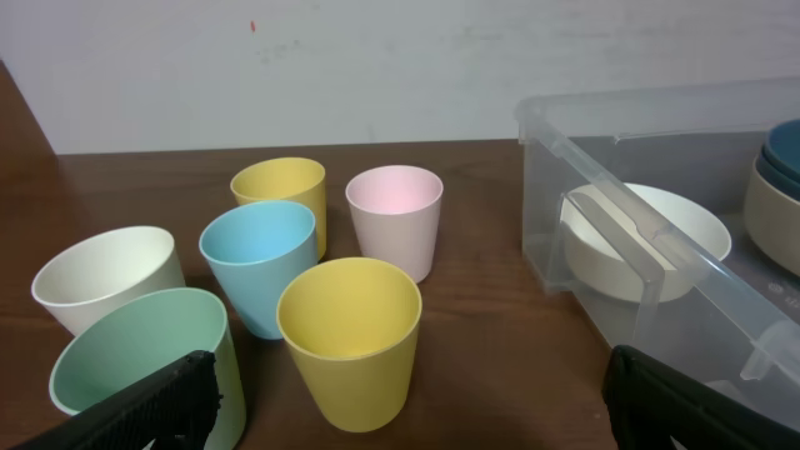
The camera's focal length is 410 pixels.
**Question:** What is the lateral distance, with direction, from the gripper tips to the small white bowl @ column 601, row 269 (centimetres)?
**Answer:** right by 13.0 cm

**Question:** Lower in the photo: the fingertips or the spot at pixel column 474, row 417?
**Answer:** the spot at pixel column 474, row 417

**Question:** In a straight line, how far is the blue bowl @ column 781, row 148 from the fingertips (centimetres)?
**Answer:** 36.9 cm

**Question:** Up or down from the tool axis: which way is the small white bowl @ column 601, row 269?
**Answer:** down

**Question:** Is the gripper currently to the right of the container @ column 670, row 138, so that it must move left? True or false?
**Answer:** false

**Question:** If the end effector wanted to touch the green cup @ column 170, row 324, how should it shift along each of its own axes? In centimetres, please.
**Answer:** left by 13.3 cm, down by 8.1 cm, forward by 11.3 cm

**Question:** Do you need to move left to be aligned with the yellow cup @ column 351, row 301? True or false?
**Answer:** true

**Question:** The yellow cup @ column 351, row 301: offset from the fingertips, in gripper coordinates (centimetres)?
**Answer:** left by 3.1 cm, down by 8.1 cm, forward by 13.5 cm

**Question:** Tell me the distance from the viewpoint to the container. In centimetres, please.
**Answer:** 34.5 cm

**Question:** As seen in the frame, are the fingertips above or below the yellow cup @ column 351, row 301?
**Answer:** below

